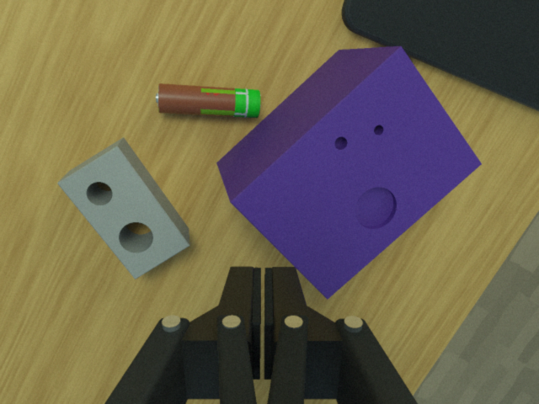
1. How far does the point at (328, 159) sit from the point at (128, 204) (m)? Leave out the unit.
0.100
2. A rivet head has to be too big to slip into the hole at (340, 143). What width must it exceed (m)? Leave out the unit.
0.005
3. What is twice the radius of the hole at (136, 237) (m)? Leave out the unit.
0.016
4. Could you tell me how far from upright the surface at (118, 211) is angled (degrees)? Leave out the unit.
90
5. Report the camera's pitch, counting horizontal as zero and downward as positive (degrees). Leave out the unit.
70
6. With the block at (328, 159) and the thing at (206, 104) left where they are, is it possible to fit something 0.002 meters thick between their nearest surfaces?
yes
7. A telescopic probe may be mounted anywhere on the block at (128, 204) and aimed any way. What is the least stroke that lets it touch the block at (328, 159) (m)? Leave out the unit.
0.033
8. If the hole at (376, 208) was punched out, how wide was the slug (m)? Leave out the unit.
0.019
